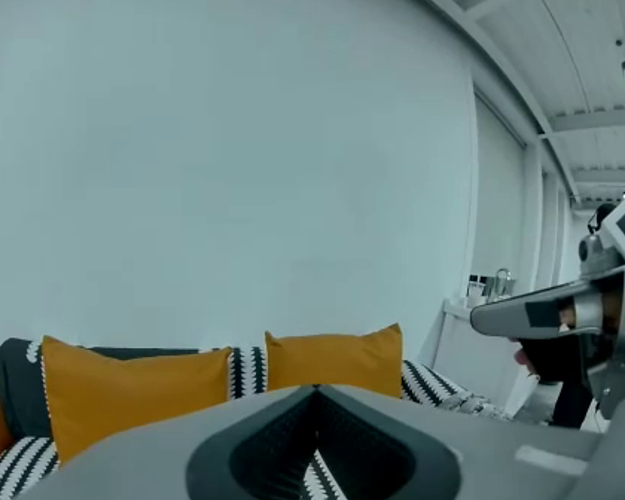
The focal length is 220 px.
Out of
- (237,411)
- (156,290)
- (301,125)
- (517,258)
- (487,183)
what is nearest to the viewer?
(237,411)

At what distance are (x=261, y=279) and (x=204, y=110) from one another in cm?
57.6

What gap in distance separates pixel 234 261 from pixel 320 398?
65.0 cm

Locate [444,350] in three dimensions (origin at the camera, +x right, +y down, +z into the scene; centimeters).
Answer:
(76.7, 56.8, 109.6)

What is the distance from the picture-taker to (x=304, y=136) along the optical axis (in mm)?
772

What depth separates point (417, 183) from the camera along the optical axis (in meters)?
1.005

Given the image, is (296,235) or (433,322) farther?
(433,322)

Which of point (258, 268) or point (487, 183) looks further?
point (487, 183)

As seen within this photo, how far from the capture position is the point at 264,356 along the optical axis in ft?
2.172

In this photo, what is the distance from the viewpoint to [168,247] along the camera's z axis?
609mm

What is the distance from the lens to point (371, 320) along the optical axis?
91.5cm

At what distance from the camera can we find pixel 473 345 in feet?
3.108

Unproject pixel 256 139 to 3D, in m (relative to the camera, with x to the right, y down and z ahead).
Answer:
(-0.182, -0.367, 0.705)

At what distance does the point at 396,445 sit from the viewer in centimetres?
5.2

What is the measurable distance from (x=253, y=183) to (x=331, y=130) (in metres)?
0.366

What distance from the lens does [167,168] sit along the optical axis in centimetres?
60.1

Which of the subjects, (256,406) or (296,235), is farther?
(296,235)

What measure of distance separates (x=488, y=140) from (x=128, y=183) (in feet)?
8.071

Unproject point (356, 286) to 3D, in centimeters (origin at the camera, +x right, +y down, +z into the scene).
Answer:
(17.6, 14.5, 87.7)

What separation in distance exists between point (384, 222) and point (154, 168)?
0.854 meters

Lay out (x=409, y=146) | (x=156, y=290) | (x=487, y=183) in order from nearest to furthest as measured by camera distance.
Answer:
(x=156, y=290)
(x=409, y=146)
(x=487, y=183)

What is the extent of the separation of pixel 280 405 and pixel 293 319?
718 millimetres

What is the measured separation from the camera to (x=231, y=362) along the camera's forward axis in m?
0.622
